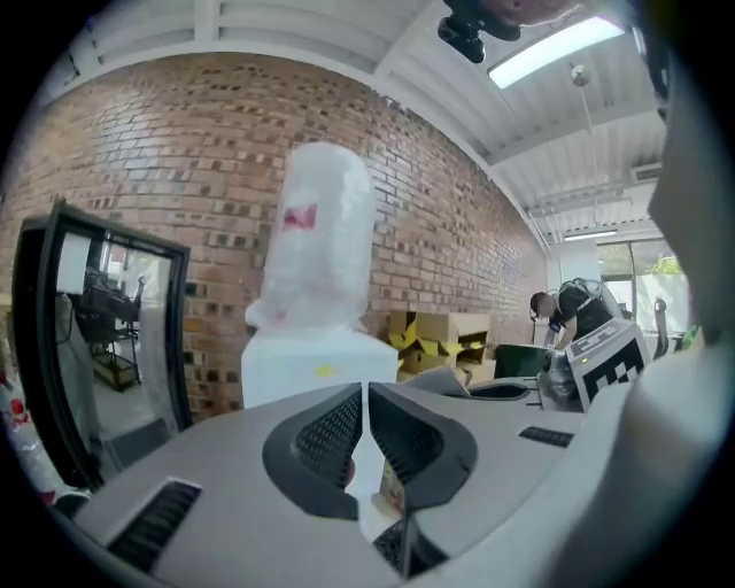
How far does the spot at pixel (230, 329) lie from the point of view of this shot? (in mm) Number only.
496
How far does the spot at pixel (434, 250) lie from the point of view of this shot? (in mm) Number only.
970
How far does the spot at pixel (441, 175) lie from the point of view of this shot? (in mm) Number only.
1053
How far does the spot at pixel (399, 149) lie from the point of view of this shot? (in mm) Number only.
869
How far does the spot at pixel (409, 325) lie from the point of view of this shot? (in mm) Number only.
642
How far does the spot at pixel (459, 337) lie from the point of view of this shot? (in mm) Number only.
532
